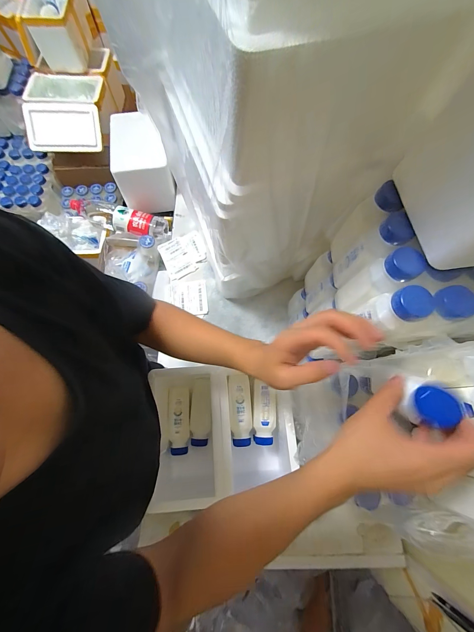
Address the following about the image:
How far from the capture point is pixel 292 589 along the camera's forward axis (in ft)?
3.352

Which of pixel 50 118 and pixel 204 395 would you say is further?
pixel 50 118

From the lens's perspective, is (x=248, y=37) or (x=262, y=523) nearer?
(x=248, y=37)

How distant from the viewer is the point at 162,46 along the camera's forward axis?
379mm

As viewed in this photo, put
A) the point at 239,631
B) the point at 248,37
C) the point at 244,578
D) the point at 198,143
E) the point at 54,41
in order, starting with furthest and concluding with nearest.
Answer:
the point at 239,631
the point at 54,41
the point at 198,143
the point at 244,578
the point at 248,37

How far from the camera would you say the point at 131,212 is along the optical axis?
832 mm

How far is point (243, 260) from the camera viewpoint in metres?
0.509

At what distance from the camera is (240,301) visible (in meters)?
0.752

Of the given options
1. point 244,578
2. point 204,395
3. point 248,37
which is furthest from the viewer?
point 204,395

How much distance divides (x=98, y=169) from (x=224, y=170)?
92.0 centimetres

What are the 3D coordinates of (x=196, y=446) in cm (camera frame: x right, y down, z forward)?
(-9.9, 31.8, 60.8)

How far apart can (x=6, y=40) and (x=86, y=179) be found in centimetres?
77.1

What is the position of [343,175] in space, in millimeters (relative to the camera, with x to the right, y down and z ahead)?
(146, -191, 341)

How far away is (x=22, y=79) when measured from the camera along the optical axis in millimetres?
883

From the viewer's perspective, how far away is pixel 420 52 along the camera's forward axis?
0.221 metres

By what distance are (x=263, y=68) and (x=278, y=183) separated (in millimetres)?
127

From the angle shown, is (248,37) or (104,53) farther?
(104,53)

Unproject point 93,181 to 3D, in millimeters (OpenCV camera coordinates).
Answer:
(-570, -534, 994)

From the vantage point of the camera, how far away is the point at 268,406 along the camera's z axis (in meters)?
0.558

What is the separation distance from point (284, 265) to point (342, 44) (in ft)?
1.319

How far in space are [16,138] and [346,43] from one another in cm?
132.3

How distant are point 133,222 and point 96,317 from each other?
0.662m

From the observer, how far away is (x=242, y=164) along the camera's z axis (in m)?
0.270
